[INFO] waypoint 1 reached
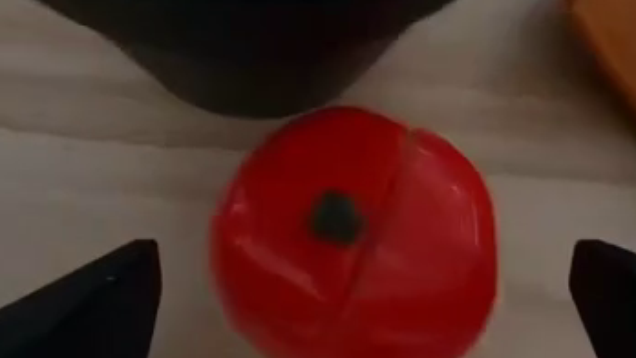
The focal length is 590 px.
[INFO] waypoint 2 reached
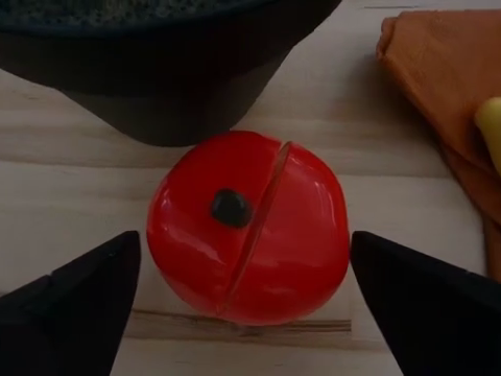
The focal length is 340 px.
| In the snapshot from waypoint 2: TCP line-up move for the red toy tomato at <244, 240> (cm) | 0.3 to the left and 1.4 up |
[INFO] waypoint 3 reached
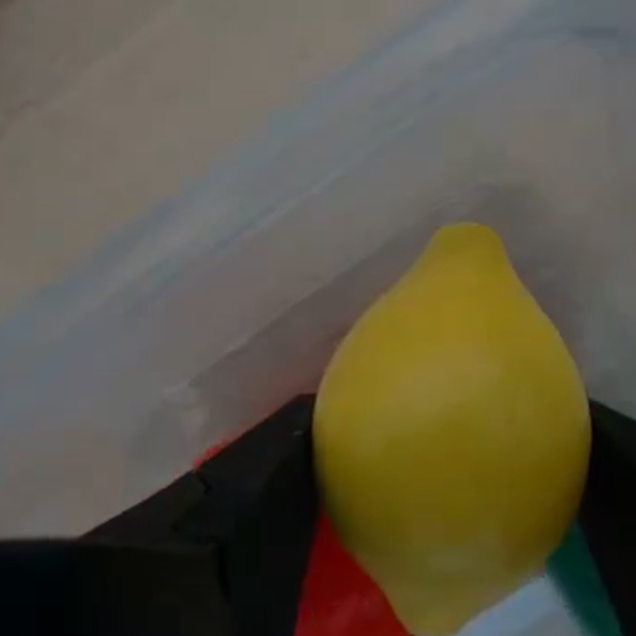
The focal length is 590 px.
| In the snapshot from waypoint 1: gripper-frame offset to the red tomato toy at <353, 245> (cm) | 0.3 to the left, 0.6 up and 0.1 back |
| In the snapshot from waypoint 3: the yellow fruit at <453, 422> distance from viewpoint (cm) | 7.9 |
